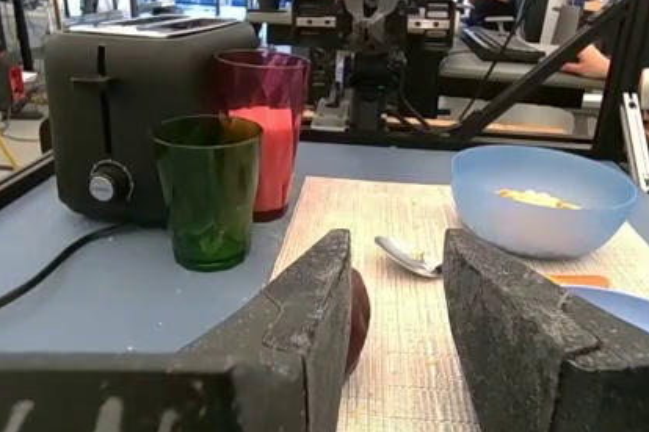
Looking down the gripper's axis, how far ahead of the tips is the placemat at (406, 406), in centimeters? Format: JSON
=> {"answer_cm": 13.5}
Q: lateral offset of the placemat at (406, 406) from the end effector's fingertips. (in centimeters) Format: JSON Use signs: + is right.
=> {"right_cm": 2.1}
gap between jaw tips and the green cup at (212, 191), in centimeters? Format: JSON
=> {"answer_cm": 29.8}
